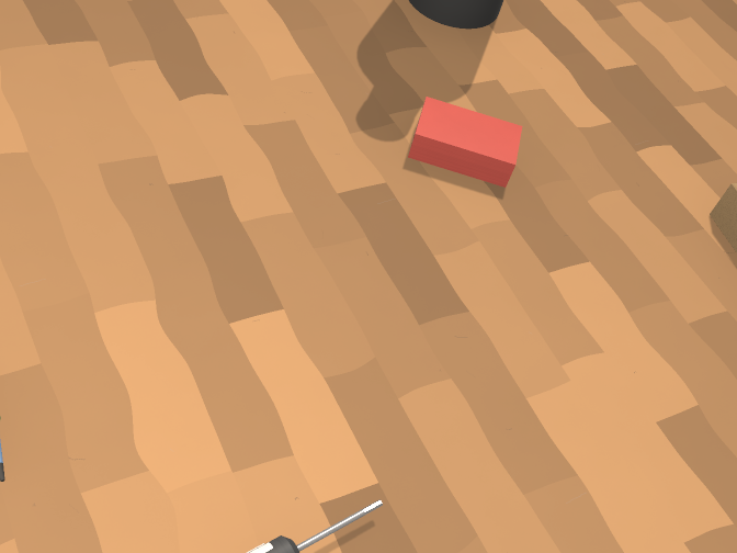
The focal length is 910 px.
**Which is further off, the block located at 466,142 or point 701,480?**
block located at 466,142

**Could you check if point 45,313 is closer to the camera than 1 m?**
yes

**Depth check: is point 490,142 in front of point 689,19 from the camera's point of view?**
yes

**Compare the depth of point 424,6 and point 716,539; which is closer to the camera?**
point 716,539

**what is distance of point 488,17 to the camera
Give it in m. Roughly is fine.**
0.69

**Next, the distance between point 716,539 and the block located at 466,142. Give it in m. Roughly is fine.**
0.27

